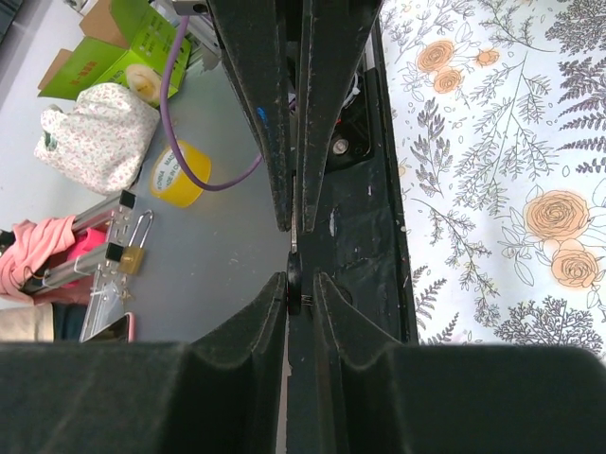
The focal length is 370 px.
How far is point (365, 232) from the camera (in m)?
0.36
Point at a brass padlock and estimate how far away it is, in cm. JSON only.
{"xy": [133, 253], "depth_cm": 60.7}
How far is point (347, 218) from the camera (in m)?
0.38
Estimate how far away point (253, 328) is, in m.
0.09
